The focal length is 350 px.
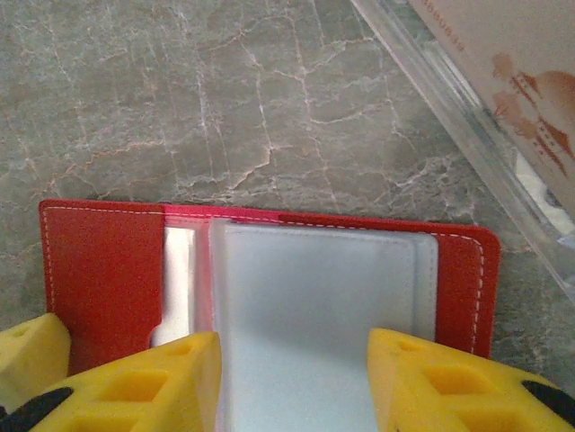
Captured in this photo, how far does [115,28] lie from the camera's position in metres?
0.12

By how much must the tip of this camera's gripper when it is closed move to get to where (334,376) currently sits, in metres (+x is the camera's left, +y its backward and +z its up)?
(-0.013, -0.010, -0.013)

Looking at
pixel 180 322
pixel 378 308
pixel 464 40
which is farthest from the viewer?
pixel 180 322

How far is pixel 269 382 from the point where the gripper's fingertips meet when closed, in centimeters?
2.6

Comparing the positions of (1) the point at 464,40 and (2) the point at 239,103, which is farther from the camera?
(2) the point at 239,103

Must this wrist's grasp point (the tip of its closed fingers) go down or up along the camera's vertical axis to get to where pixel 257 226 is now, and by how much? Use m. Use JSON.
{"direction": "up", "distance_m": 0.031}

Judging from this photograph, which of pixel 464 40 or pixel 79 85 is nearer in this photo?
pixel 464 40

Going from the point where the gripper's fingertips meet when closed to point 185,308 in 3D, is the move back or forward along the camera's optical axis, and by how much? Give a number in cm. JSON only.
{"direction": "forward", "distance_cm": 2.7}

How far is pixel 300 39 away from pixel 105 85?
7.7 centimetres

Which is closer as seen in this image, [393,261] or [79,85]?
[393,261]

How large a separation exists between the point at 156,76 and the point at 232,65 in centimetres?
3.0

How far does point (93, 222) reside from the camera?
13.0cm

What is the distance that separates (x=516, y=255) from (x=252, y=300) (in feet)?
0.24

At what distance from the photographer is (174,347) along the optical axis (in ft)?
0.27

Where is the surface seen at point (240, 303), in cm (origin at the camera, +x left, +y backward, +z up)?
(1.6, -11.1, -2.9)

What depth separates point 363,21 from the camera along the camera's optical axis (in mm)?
92

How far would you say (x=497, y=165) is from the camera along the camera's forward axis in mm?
85

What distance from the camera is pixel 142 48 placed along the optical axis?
12.0 cm

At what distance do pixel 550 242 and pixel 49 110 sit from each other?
17.8 centimetres

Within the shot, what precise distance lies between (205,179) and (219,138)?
0.049ft

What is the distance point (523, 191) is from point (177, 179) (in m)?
0.10

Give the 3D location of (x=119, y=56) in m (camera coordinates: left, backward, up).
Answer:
(0.061, -0.124, 0.056)

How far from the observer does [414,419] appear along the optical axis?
6.1cm

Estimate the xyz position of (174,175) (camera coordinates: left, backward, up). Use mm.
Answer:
(41, -123, 13)

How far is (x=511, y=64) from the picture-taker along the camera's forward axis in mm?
67

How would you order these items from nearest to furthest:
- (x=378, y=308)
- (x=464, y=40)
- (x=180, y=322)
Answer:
(x=464, y=40), (x=378, y=308), (x=180, y=322)

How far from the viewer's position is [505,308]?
0.09 metres
